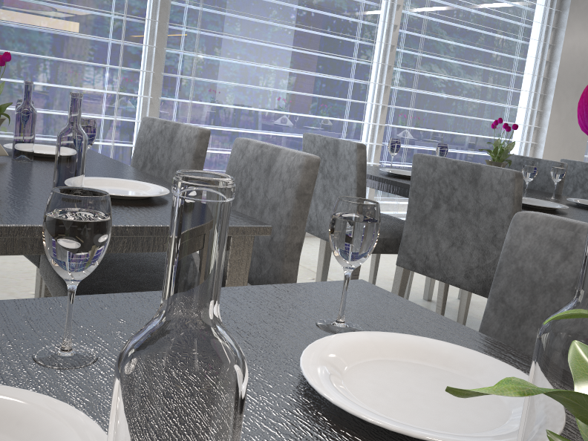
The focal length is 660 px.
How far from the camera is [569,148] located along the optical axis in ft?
19.3

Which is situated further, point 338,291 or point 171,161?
point 171,161

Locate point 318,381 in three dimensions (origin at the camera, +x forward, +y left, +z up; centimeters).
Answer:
(53, -2, -13)

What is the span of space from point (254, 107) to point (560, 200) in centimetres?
218

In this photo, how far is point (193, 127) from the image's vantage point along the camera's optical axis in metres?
1.90

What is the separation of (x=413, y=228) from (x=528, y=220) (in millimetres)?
1232

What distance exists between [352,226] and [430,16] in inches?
178

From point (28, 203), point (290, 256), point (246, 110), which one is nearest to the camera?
point (28, 203)

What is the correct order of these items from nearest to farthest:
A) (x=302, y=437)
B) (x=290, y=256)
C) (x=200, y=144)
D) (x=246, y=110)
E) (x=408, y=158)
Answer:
(x=302, y=437), (x=290, y=256), (x=200, y=144), (x=246, y=110), (x=408, y=158)

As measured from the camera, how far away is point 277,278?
1419mm

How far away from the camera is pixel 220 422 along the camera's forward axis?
243mm

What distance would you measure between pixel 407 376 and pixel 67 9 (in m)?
3.30

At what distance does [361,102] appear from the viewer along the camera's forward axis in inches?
182

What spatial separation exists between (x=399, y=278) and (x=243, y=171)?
0.81 m

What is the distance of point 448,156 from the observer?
5262mm

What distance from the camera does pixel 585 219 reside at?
199 cm

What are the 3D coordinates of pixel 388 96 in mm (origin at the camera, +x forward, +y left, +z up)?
(4663, -675, 882)

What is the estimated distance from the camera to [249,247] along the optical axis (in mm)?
1240

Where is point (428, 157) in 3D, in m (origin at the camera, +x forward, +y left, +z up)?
(2.04, -0.41, 0.20)

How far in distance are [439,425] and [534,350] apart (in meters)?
0.17

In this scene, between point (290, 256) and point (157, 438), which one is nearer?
point (157, 438)

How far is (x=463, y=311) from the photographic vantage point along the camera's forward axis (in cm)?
250

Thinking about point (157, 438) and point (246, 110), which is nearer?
point (157, 438)
